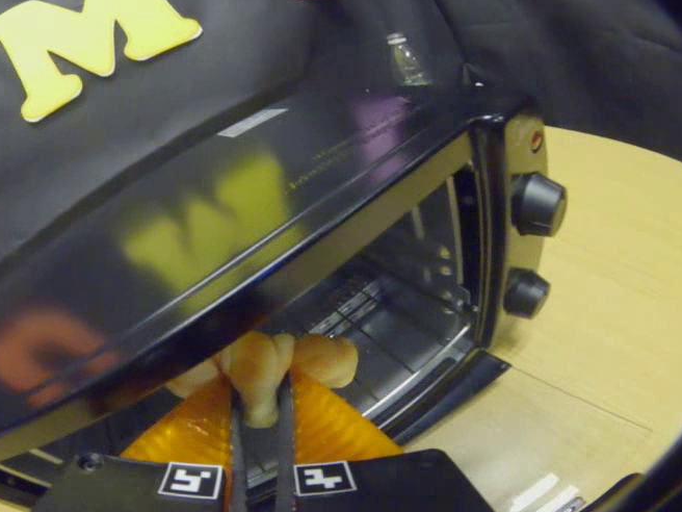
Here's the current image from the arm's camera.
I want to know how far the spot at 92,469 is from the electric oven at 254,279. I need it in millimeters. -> roughly 73 mm
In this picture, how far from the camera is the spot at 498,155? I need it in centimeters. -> It's about 11.8 cm away.
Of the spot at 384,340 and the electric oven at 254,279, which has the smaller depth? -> It's the electric oven at 254,279.
